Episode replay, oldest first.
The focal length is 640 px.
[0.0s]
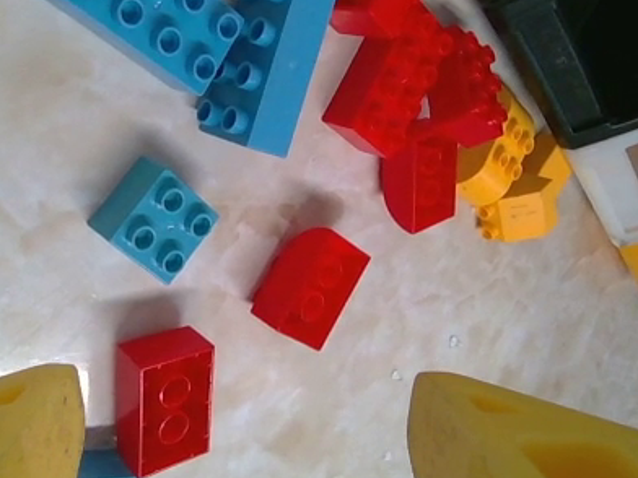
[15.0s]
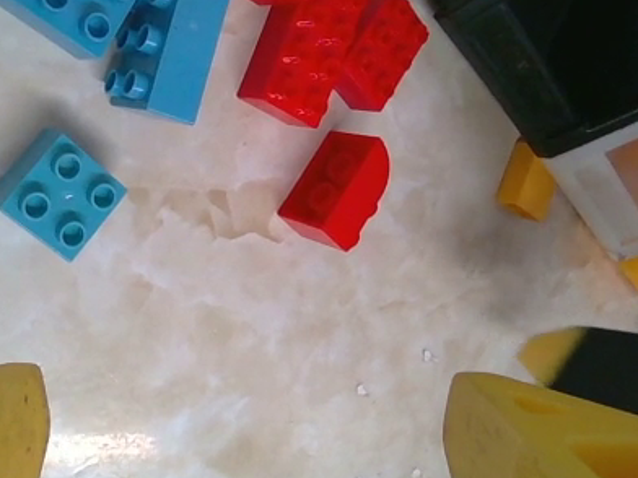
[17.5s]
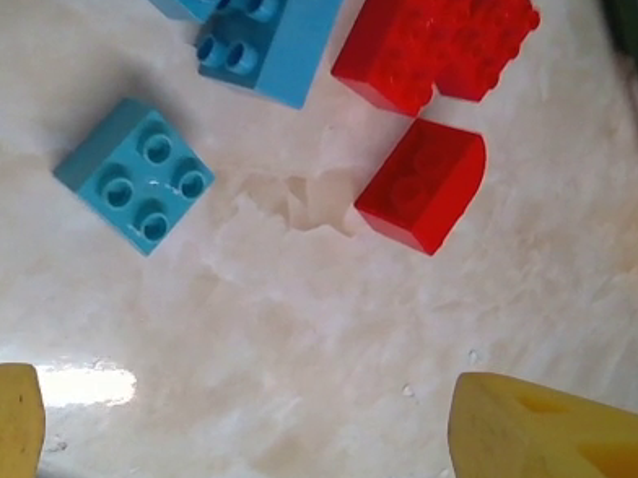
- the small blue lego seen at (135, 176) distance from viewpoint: 17.8 centimeters.
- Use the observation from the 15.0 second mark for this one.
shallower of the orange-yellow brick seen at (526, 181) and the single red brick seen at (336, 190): The single red brick.
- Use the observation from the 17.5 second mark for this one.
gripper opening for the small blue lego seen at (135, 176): 3.5 centimeters.
